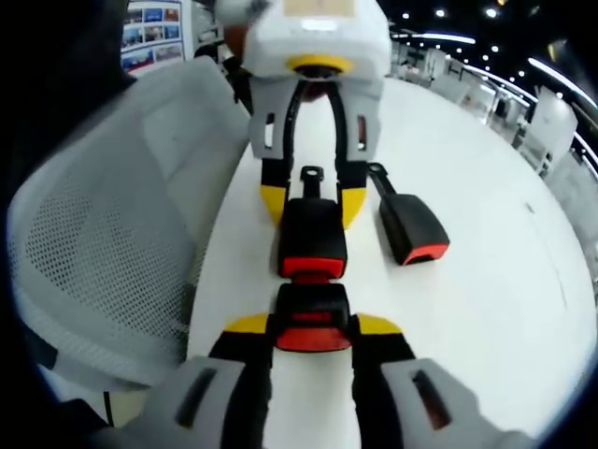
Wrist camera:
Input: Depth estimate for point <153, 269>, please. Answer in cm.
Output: About 12.9 cm.
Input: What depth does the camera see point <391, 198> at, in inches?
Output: About 7.2 in from the camera.
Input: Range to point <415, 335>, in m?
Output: Around 0.123 m.
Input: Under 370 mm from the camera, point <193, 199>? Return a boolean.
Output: true
